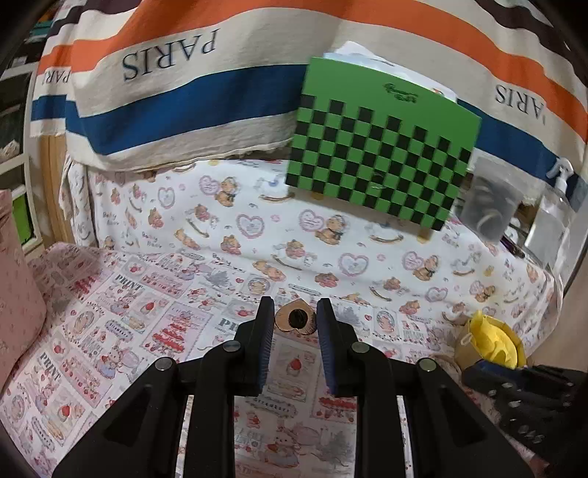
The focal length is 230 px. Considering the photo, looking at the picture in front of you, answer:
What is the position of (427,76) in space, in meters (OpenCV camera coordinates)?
(0.187, -0.235, 0.205)

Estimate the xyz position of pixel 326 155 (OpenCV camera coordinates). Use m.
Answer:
(0.031, -0.083, 0.196)

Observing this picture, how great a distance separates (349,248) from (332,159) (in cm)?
10.7

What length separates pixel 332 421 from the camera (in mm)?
151

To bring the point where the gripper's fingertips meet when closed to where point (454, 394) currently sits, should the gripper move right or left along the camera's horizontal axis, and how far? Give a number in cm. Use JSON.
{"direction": "right", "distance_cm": 4.9}

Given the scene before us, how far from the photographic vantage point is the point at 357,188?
0.672 feet

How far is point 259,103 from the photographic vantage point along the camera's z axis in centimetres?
22.1

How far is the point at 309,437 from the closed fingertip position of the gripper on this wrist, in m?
0.12

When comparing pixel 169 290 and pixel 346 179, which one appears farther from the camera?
pixel 169 290

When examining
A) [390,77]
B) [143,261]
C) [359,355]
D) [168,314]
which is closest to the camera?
[359,355]

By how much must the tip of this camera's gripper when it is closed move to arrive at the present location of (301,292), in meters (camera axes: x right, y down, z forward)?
(0.011, 0.026, 0.160)

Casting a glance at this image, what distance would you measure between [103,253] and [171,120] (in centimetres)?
23.7

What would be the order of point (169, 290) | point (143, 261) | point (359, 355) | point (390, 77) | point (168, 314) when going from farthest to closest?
point (143, 261), point (169, 290), point (168, 314), point (390, 77), point (359, 355)

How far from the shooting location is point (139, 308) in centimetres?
21.0

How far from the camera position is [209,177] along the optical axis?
0.26 meters

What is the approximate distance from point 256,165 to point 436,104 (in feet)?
0.69

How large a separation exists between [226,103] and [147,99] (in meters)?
0.10

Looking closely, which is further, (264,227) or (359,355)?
(264,227)

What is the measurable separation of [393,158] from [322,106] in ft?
0.26

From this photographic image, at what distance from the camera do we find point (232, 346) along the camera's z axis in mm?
73

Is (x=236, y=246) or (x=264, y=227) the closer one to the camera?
(x=264, y=227)

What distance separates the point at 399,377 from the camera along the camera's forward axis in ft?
0.20

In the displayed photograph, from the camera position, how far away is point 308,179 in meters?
0.21

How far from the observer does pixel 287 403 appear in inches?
6.32

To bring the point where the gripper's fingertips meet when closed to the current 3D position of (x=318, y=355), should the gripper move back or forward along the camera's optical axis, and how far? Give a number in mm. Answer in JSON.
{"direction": "forward", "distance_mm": 81}

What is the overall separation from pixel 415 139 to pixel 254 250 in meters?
0.22

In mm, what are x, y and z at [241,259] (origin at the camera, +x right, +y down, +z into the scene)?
(-69, 19, 301)
